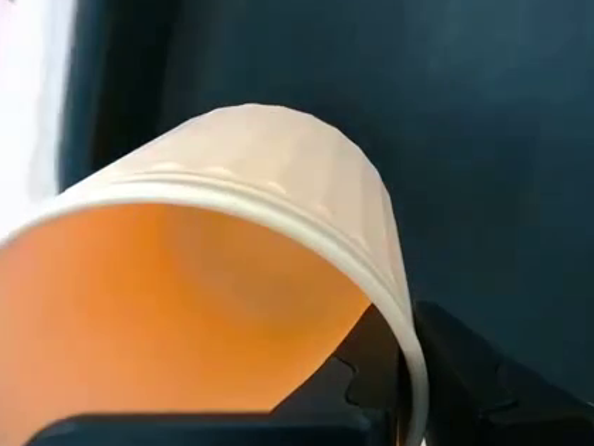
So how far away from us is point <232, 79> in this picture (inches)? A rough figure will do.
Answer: 6 inches.
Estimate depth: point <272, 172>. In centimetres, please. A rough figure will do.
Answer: 9 centimetres.
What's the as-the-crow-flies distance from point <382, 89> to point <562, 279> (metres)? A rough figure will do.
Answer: 0.10 metres.
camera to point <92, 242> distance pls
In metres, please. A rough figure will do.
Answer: 0.12 metres.
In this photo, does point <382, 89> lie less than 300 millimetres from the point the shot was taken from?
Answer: Yes.
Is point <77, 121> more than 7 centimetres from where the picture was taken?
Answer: Yes.
